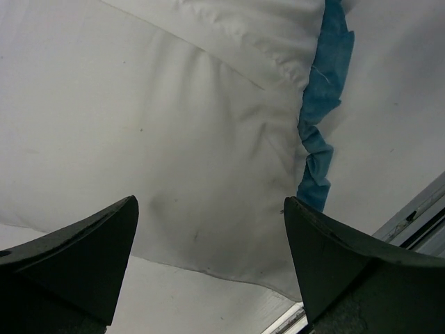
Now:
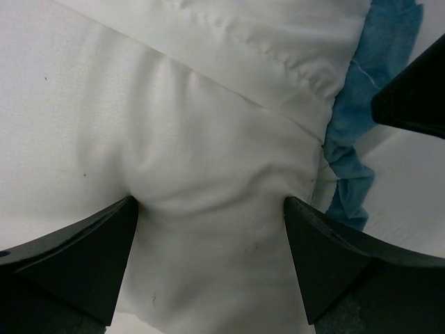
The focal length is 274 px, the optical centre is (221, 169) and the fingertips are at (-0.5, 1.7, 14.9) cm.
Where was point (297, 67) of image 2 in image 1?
[282, 64]
